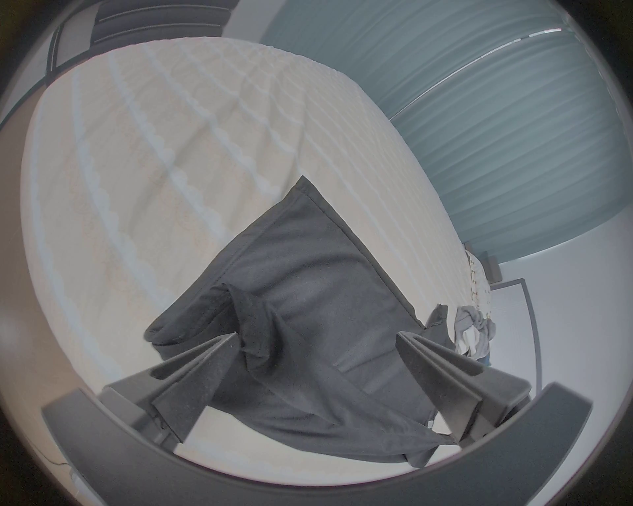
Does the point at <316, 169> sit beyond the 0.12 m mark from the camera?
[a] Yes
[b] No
a
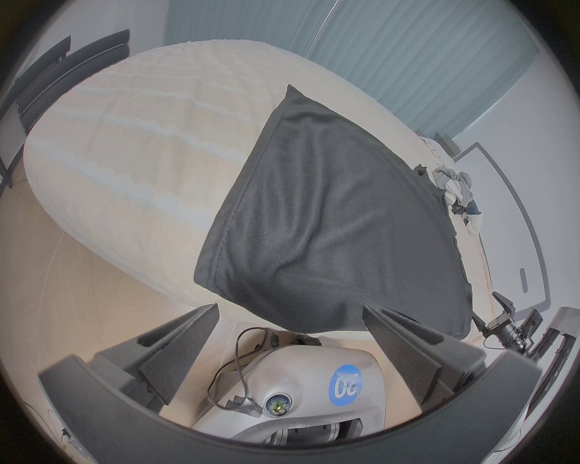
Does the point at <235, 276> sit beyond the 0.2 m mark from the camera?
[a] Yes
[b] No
b
